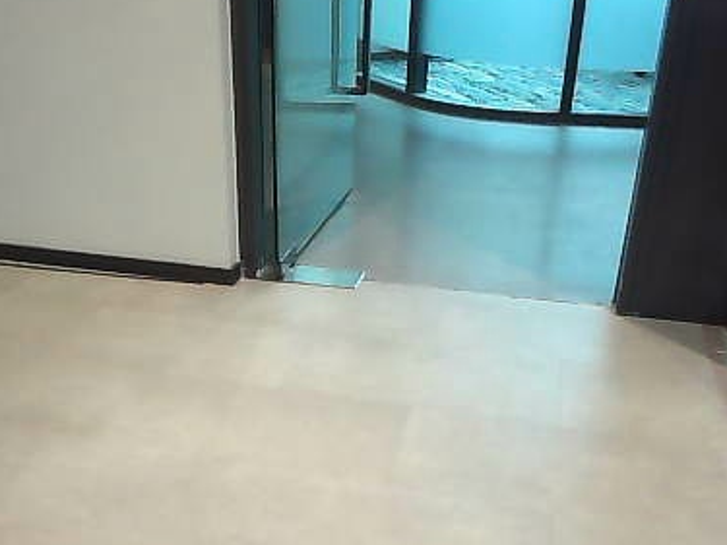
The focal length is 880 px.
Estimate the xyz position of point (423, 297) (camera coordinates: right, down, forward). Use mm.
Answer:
(168, 72, 2502)

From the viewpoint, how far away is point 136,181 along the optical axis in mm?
2519

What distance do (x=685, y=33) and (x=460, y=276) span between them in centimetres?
86.8

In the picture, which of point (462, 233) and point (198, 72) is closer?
point (198, 72)

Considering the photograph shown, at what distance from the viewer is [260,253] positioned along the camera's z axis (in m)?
2.583

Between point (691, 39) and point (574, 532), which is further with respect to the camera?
point (691, 39)

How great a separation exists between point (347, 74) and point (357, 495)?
5.416 feet

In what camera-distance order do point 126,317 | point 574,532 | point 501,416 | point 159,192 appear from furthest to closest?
point 159,192 > point 126,317 > point 501,416 > point 574,532

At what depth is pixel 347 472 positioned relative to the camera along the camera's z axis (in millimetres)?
1689

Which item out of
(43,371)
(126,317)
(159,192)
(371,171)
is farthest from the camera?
(371,171)

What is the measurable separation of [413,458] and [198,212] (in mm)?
1100

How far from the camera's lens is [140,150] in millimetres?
2478

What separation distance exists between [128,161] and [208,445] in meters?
1.052

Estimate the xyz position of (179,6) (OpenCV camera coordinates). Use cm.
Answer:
(-47.6, -68.2, 230.2)

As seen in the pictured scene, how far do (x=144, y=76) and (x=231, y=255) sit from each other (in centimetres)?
54.4

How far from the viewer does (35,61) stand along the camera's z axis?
2.442 m

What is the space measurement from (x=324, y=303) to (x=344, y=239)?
0.536 metres

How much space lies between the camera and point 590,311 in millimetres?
2440

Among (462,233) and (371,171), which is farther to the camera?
(371,171)

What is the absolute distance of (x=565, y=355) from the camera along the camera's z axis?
86.02 inches

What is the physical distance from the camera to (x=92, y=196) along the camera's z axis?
256.8 cm

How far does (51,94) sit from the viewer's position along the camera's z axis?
8.107 feet

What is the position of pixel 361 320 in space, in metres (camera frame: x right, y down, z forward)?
(-0.005, 0.129, 2.339)
